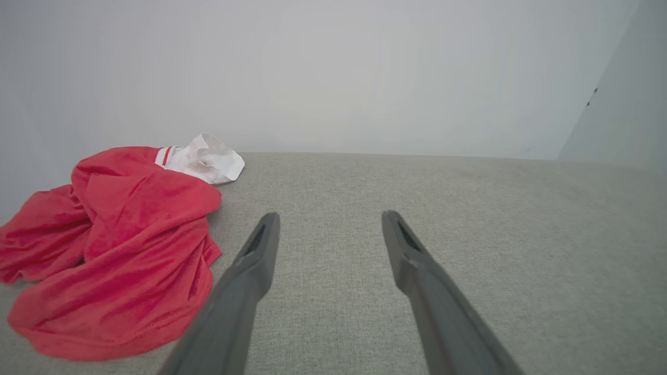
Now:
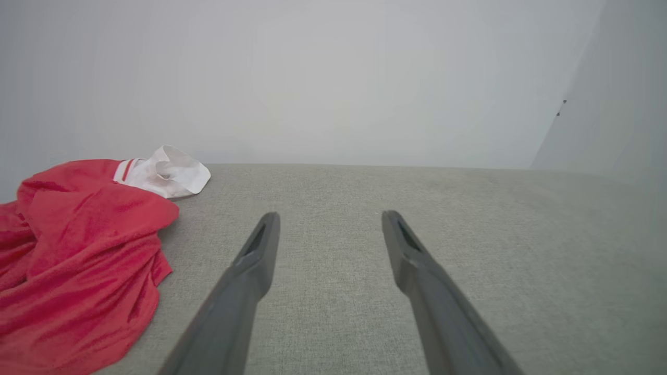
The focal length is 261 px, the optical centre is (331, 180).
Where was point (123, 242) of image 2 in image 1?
[177, 225]
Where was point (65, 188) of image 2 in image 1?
[117, 173]
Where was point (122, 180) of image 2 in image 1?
[164, 166]
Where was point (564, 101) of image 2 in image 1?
[594, 90]
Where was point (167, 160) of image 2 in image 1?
[206, 147]
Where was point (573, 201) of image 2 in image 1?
[609, 192]
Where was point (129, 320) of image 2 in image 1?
[189, 298]
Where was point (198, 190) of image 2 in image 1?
[235, 177]
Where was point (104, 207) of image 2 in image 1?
[156, 191]
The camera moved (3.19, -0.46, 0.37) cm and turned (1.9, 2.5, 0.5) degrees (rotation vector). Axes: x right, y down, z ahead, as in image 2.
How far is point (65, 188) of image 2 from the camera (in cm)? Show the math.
Match in image 1: (117, 173)
Lens distortion: too large to triangulate
Depth by eye ≈ 23.5 cm
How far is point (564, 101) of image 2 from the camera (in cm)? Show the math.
Match in image 1: (594, 90)
Lens distortion: too large to triangulate
Depth by eye ≈ 73.5 cm
